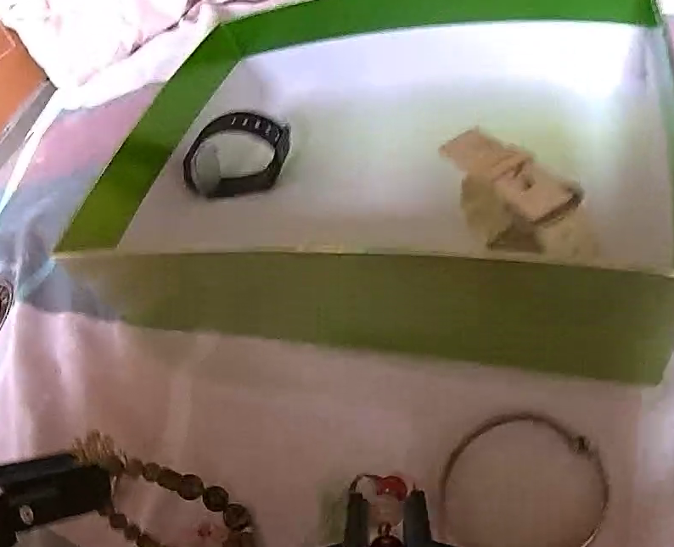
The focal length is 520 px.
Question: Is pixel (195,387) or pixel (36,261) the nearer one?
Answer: Pixel (195,387) is closer to the camera.

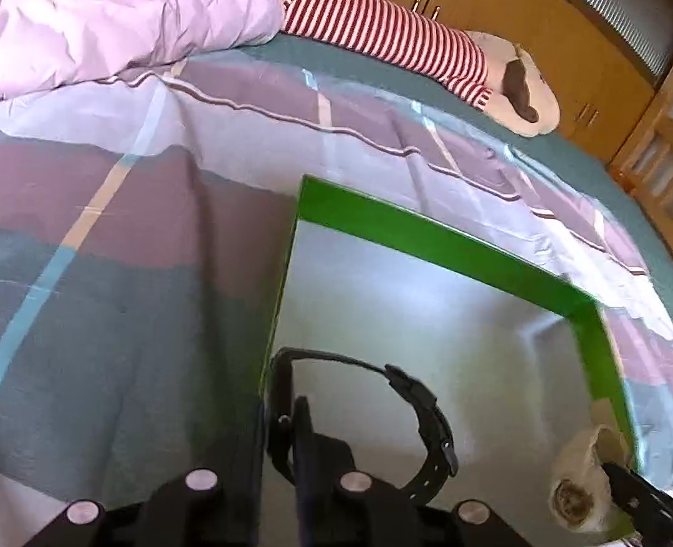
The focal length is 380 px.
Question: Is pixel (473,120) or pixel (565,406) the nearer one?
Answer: Pixel (565,406) is closer to the camera.

